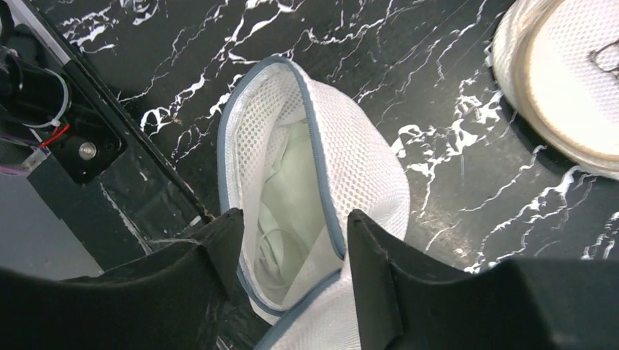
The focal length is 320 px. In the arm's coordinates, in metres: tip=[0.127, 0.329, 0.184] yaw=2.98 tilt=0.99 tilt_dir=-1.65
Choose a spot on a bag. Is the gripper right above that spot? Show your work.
Bag: pixel (323, 146)
Where the gripper would land: (320, 215)
Error right in the picture ~ 0.011 m
Error up in the picture ~ 0.041 m
Picture right, in the arm's axes = (cos(yaw), sin(yaw)) = (cos(2.98), sin(2.98)) = (-0.987, 0.161)
Picture up, in the arm's axes = (-sin(yaw), cos(yaw)) = (-0.161, -0.987)
Move = error right * picture right + error up * picture up = 0.011 * (-0.987, 0.161) + 0.041 * (-0.161, -0.987) = (-0.017, -0.039) m
Goal = tip + move = (0.127, 0.329) + (-0.017, -0.039) = (0.110, 0.290) m
Length of the move = sqrt((-0.017)**2 + (-0.039)**2) = 0.043 m
Lined up (within 0.02 m)? 0.043 >= 0.02, so no
